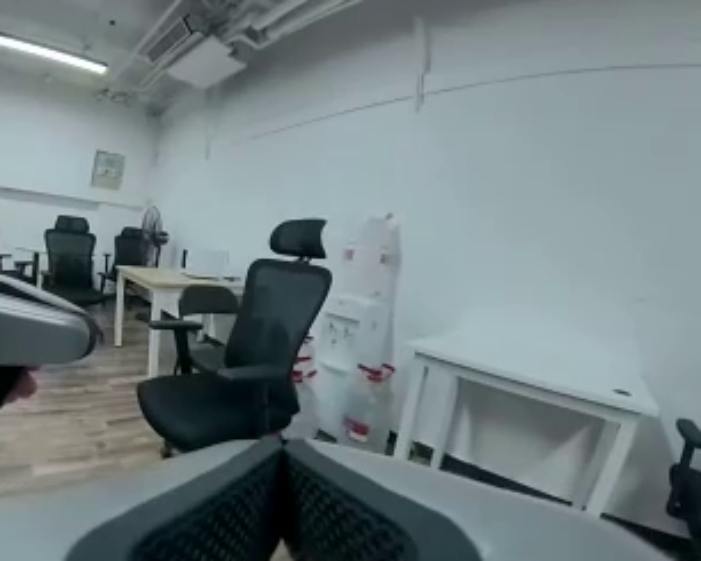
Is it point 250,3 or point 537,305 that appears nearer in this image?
point 537,305

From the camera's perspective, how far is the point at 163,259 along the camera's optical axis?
393.7 cm

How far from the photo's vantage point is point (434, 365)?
4.200ft

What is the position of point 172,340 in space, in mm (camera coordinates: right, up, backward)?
(-1626, -565, -2887)

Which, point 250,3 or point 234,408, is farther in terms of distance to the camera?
point 250,3

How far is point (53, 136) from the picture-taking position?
128.28 inches

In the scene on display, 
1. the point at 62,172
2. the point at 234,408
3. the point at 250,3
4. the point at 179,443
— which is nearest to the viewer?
the point at 179,443

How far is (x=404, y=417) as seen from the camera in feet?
4.434

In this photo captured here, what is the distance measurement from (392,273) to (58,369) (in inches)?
91.31

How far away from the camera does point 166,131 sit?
167.31 inches

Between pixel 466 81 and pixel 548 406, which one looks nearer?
pixel 548 406

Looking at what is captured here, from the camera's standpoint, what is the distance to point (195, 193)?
353.9 centimetres

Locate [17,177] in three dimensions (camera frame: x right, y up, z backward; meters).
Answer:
(-4.113, 1.324, -2.991)

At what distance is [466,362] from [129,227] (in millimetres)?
4784

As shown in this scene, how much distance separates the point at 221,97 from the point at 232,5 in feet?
3.885

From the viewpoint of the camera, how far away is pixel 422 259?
1.905m

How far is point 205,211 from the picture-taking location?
11.089ft

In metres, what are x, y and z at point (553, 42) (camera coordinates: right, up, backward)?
(1.068, 1.171, -1.464)

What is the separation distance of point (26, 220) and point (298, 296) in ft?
14.328

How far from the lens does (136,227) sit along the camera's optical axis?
4.321 m

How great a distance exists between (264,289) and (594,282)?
56.55 inches

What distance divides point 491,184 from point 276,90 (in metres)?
2.084

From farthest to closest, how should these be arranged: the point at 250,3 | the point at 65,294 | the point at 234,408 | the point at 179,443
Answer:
the point at 65,294, the point at 250,3, the point at 234,408, the point at 179,443
